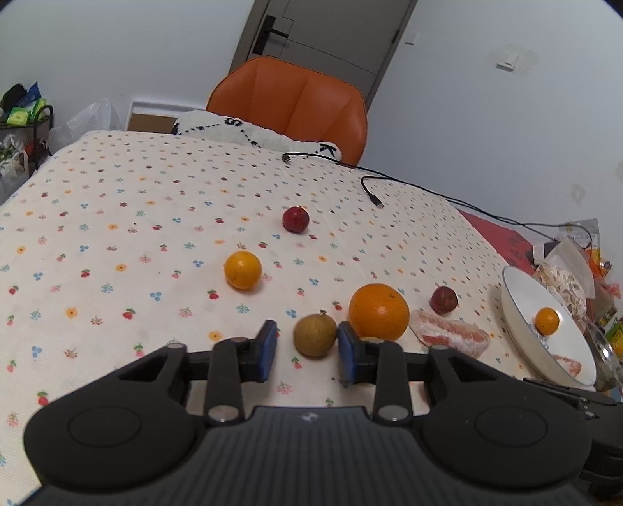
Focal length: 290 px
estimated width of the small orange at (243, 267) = 2.4 cm
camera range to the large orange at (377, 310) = 17.4 cm
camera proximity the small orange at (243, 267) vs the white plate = The small orange
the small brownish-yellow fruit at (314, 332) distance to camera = 15.8 cm
